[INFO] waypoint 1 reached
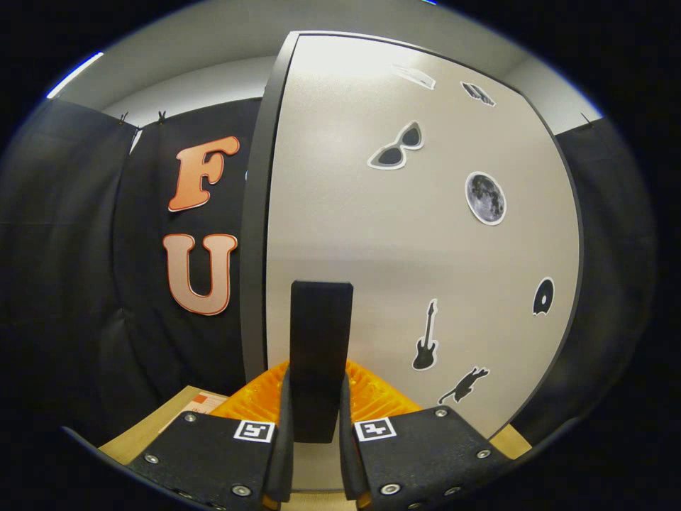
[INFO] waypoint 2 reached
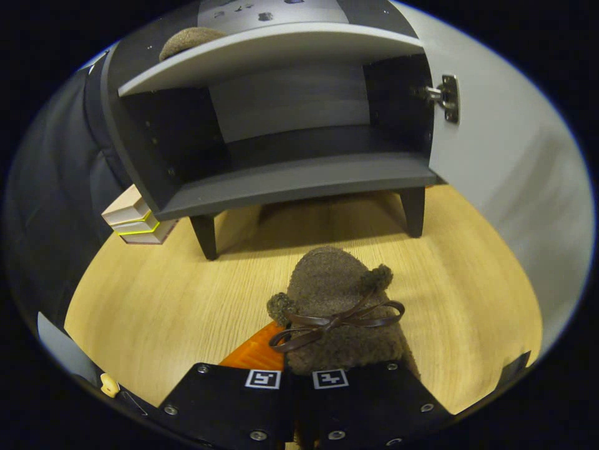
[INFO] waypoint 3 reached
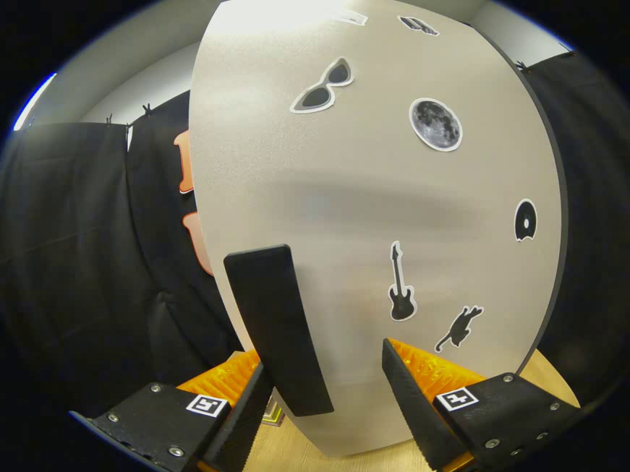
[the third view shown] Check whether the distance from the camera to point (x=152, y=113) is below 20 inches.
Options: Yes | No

No

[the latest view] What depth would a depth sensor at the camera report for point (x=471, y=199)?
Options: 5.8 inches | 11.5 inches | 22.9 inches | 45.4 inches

5.8 inches

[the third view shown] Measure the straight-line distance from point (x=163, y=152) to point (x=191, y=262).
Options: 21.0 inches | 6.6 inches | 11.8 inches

21.0 inches

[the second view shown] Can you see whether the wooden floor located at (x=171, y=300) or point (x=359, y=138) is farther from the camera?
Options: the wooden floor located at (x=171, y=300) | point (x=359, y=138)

point (x=359, y=138)

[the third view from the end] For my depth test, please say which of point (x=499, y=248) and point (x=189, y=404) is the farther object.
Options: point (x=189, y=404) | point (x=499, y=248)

point (x=189, y=404)

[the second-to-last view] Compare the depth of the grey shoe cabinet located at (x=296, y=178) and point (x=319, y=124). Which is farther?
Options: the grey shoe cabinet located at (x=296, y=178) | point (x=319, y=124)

point (x=319, y=124)

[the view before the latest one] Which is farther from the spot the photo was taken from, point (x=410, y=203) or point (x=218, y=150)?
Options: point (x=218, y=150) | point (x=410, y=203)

point (x=218, y=150)

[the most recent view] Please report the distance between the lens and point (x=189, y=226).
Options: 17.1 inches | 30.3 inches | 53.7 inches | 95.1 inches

30.3 inches

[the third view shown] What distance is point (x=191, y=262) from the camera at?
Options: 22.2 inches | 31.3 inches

31.3 inches

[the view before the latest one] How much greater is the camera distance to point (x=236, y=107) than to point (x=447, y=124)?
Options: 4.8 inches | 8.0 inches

8.0 inches

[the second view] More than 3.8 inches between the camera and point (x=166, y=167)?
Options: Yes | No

Yes

